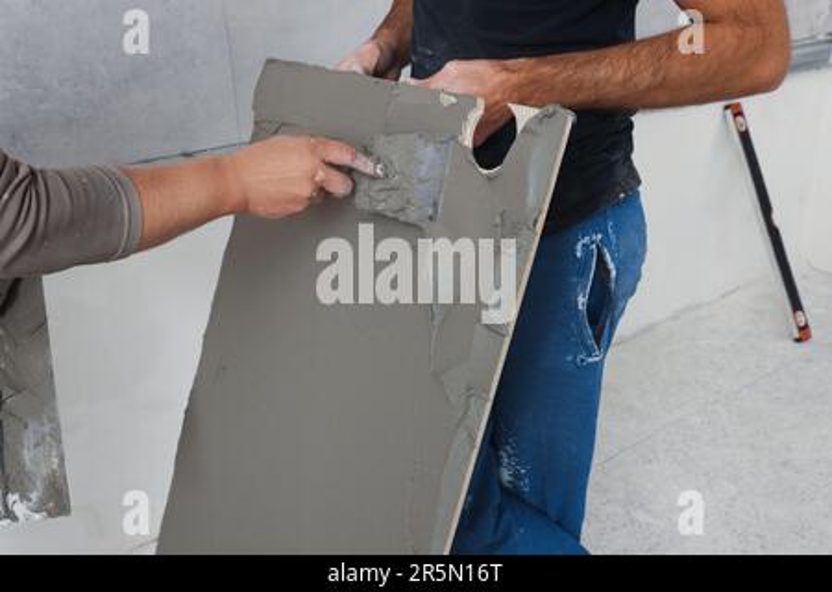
How far off is the spot at column 143, row 228 from whoever took this picture, in feet? Just the number. -> 5.7
How much is the distance from the blue jeans at column 555, row 391 to the spot at column 542, row 148, in feet? Just the number. -> 1.7
Quick one: depth of the blue jeans at column 555, row 391, in feet? Just the number. -> 6.7
Determine whether the spot at column 32, row 396 or the spot at column 228, row 110 is closer to the camera. -> spot at column 32, row 396
Estimate how far from the lens the spot at column 542, row 148 is. [feet] Just the number. -> 5.4
How far does the spot at column 32, row 396 sit from the spot at column 143, row 228, in feet? Just the number. -> 1.7
